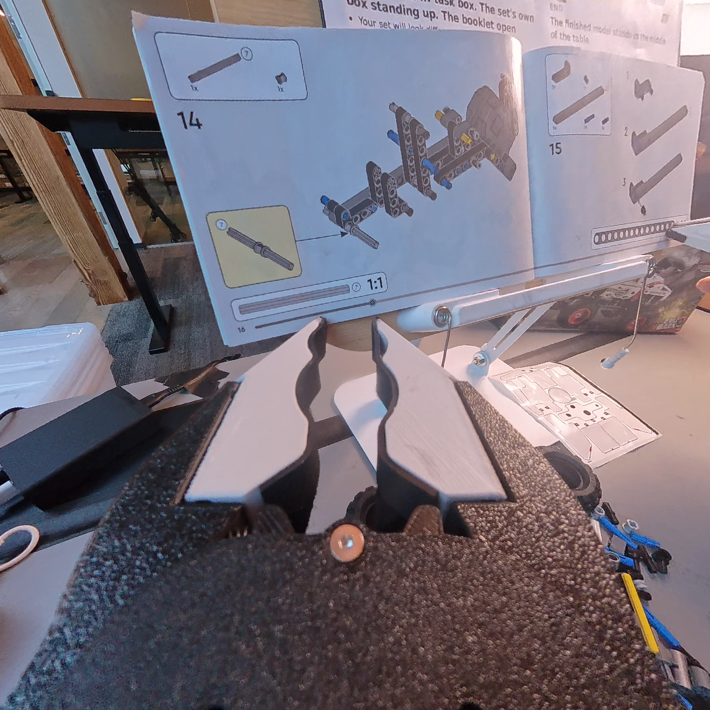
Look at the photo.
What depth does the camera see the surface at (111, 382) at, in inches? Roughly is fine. 40 in
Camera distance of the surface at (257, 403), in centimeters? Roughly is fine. 9 cm
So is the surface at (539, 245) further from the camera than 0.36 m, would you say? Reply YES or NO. NO
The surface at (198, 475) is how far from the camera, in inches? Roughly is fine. 3 in
